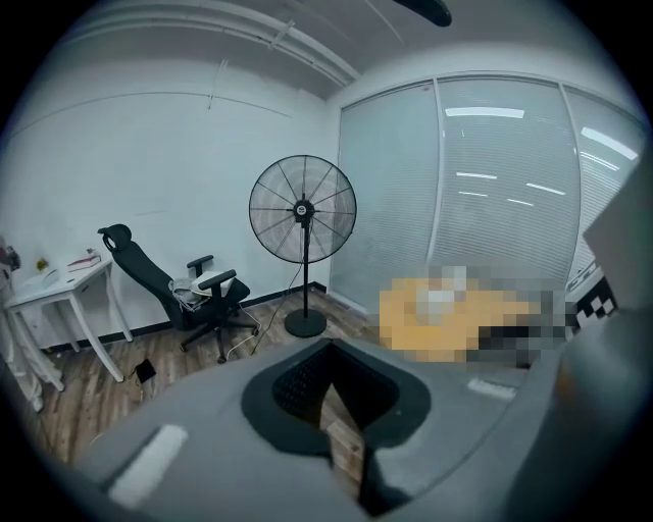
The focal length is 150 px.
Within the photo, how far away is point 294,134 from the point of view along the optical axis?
130.9 cm

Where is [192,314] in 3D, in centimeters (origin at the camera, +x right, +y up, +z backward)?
(-84.3, -31.0, -73.8)

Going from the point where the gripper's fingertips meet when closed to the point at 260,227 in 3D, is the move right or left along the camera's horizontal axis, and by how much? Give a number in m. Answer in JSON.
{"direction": "left", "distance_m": 0.480}

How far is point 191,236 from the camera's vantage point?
3.302 feet

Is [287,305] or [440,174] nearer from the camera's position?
[440,174]

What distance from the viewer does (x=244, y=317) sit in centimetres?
135.6

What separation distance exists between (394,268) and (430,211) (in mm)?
556

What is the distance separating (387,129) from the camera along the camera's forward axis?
1.060m

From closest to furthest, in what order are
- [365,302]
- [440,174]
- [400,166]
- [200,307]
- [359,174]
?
[200,307], [440,174], [400,166], [359,174], [365,302]

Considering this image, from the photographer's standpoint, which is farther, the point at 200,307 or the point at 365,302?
the point at 365,302

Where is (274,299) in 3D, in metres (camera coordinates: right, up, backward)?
(-0.642, -0.413, -1.733)

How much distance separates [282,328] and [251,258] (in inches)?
28.78

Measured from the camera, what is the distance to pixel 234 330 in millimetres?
1161

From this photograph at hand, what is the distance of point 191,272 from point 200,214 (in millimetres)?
498

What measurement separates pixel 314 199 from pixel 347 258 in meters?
0.809

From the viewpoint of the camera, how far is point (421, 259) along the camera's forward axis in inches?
43.95

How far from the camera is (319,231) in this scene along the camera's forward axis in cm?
112.0

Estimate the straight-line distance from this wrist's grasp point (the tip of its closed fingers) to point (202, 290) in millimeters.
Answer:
949

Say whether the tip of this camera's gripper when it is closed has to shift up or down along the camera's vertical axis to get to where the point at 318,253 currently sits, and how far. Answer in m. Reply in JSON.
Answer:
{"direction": "up", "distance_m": 0.135}

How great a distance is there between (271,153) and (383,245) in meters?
1.374

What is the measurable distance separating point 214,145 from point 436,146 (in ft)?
5.716

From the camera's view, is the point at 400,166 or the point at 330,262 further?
the point at 330,262

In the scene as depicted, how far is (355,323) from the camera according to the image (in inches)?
57.89

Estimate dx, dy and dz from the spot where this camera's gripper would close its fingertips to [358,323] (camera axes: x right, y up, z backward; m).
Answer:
(0.282, -0.545, -1.365)

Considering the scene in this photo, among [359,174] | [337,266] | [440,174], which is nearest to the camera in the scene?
[440,174]

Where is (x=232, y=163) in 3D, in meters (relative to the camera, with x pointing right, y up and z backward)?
(-0.836, 0.866, -1.055)

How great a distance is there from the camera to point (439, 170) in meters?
0.876
